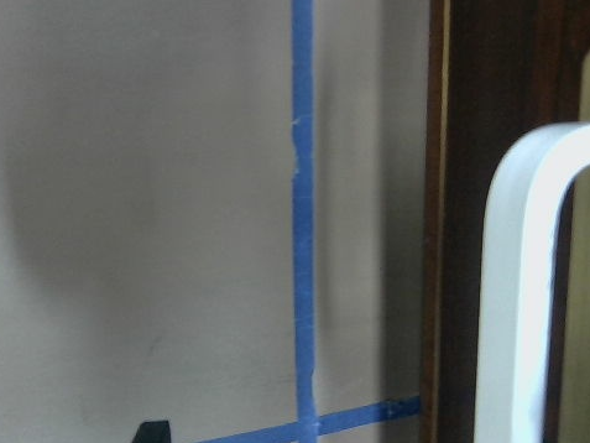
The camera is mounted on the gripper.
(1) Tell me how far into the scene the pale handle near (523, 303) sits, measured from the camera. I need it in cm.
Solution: roughly 13.0 cm
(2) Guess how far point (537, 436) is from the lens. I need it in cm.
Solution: roughly 12.8 cm
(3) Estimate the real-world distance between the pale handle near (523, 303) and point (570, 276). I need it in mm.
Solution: roughly 42 mm
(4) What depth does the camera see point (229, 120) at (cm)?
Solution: roughly 24.6 cm
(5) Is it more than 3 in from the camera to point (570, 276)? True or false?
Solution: true
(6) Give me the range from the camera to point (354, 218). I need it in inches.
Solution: roughly 10.8 in
